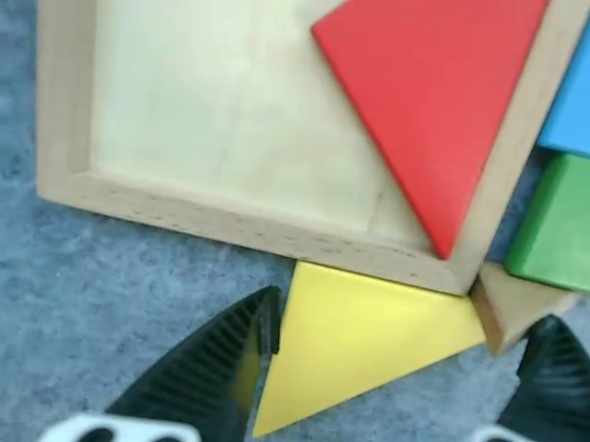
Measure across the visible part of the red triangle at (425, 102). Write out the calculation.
True span ~ 4.2 cm
Endpoints: (329, 65), (497, 130)
Apparent span = sqrt((497 - 329)**2 + (130 - 65)**2) = 180 px
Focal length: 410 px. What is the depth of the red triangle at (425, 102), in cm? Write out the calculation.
Depth = focal length * true span / apparent span = 410 * 4.2 / 180 = 9.6 cm
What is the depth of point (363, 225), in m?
0.113
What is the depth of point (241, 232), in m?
0.111
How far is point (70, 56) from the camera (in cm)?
9.9
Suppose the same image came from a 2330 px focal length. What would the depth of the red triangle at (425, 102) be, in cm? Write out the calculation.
Depth = focal length * true span / apparent span = 2330 * 4.2 / 180 = 54.4 cm
